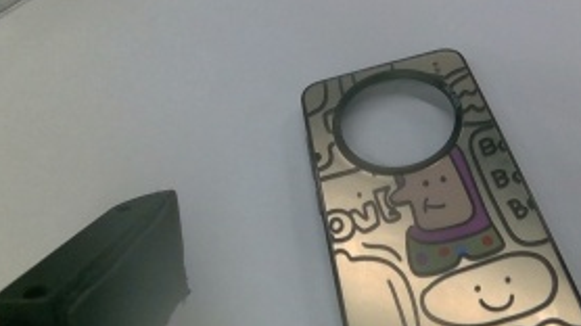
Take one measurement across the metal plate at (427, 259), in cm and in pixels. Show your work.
True size ≈ 7.5 cm
Edge pixels: (336, 278), (547, 235)
Size in pixels = √((547 − 336)² + (278 − 235)²) = 215 px
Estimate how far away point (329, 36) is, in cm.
24.3
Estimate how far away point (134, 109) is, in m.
0.239
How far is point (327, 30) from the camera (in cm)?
24.6
